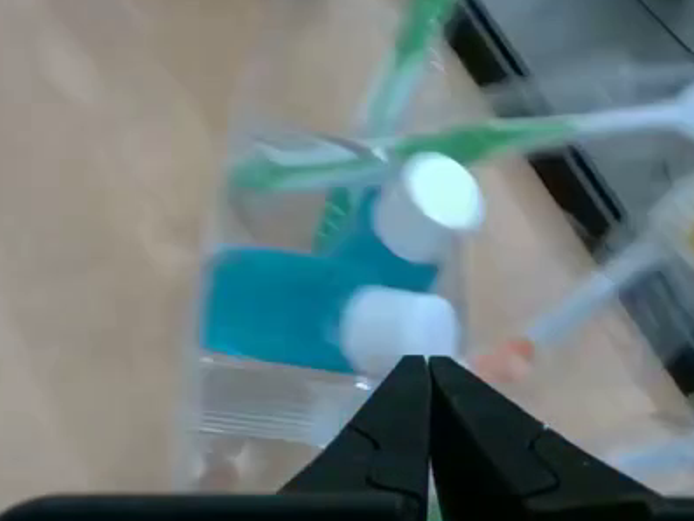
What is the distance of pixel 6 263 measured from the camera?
0.19 metres

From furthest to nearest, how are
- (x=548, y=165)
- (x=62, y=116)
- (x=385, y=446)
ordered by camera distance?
(x=548, y=165)
(x=62, y=116)
(x=385, y=446)

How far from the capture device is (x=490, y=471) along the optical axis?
6.4cm

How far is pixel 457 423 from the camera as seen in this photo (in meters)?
0.08

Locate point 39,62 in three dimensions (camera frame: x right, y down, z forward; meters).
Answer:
(-0.119, -0.077, 0.225)

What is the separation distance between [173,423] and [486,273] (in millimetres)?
154

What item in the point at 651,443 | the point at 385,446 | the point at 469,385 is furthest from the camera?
the point at 651,443

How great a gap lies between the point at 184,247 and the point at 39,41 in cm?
10.2

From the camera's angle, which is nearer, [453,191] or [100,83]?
[453,191]

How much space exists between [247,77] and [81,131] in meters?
0.08

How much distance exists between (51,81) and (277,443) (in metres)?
0.16

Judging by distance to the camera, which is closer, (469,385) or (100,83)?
(469,385)

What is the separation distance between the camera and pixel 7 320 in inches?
7.18

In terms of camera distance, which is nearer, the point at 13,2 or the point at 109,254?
the point at 109,254

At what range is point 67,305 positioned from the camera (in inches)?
7.52

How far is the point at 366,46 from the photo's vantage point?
0.980ft

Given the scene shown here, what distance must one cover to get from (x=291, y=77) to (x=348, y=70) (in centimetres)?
3.3

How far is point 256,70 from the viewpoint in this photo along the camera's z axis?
0.867 ft

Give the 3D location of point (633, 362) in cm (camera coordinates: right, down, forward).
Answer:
(14.5, 5.2, 27.7)

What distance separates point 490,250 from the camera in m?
0.27

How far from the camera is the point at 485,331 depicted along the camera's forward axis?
0.25m

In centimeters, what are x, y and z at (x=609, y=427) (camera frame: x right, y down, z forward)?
(12.2, 7.8, 25.4)

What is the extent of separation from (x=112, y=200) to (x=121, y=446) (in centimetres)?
8.9
